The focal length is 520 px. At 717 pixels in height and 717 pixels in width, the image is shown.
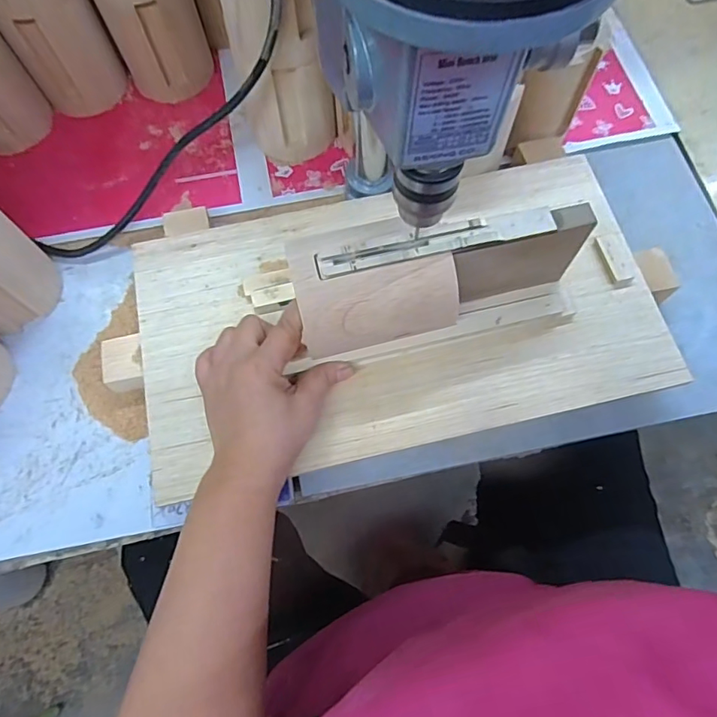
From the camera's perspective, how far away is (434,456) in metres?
0.389

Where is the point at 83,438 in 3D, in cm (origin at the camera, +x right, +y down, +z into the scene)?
(-21.0, 6.1, 39.4)

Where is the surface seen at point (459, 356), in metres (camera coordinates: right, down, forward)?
(0.074, -0.001, 0.376)

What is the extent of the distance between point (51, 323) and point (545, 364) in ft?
1.301

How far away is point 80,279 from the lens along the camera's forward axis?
447 millimetres

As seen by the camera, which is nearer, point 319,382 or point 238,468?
point 238,468

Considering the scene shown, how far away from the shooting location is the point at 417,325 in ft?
1.079

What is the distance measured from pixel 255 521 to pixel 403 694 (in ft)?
0.398

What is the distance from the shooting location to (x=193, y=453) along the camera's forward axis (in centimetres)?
35.9

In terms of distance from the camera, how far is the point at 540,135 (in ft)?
1.492

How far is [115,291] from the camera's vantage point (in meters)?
0.439

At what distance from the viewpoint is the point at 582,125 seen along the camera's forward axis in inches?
19.52

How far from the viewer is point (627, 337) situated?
384 mm

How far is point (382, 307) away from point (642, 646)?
0.682 ft

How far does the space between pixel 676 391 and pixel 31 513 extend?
1.613ft

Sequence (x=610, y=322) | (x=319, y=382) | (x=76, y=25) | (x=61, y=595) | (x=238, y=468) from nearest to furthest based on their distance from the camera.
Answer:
(x=238, y=468)
(x=319, y=382)
(x=610, y=322)
(x=76, y=25)
(x=61, y=595)

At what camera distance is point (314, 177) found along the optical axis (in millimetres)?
477

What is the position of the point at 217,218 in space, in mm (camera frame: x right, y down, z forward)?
(-126, -126, 463)

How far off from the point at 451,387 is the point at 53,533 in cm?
30.5

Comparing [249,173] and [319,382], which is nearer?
[319,382]

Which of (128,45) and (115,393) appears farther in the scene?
(128,45)

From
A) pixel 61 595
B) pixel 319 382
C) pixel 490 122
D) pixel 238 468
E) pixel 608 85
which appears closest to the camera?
pixel 490 122

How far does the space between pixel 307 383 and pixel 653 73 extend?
48.3 centimetres
